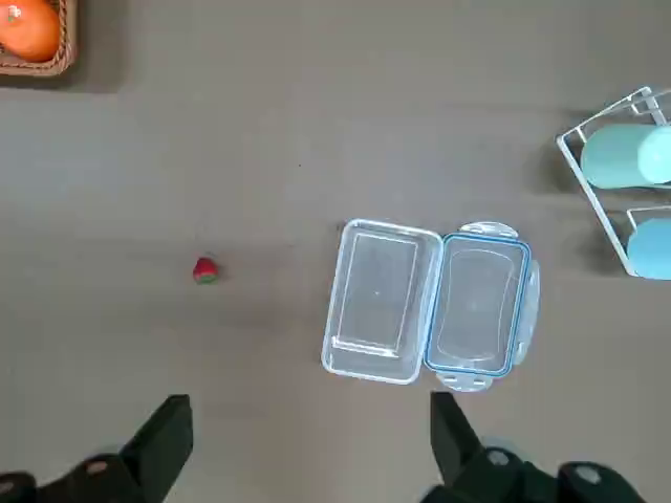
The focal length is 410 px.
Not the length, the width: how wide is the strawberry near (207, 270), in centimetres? approximately 3.5 cm
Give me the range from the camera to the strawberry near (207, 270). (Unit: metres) approximately 0.560 m
